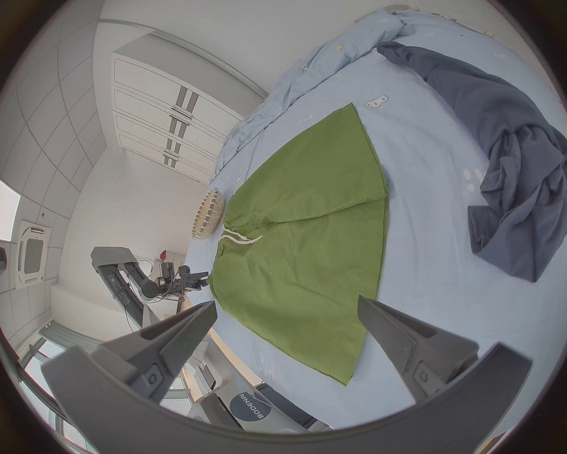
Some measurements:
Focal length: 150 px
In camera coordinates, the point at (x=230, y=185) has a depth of 0.75 m.
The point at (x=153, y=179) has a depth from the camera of 2.10 m.
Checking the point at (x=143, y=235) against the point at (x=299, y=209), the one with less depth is the point at (x=299, y=209).
